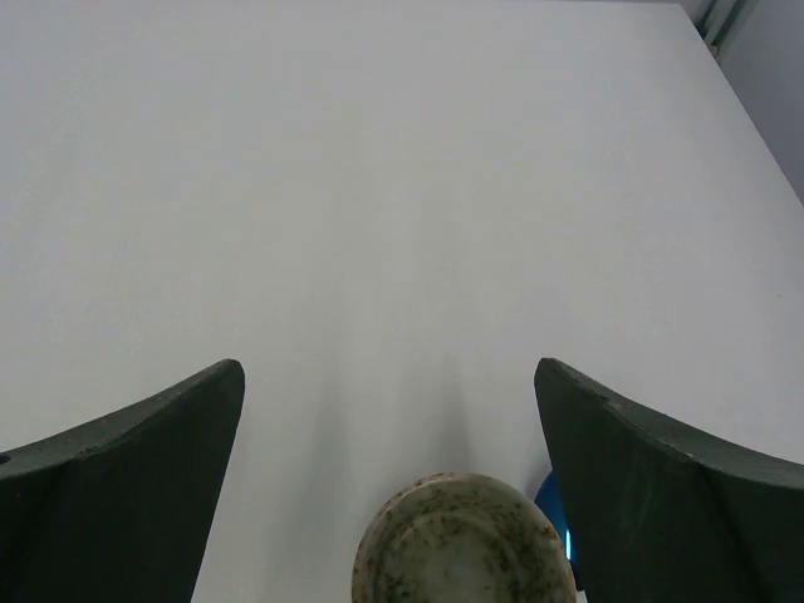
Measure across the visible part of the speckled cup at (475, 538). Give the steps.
Physical size ~ 6.5 cm
Edges: (363, 538), (558, 538)
Size in the image = 558 - 363 = 195 px
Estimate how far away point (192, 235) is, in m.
0.28
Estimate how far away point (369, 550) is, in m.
0.16
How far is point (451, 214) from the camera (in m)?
0.30
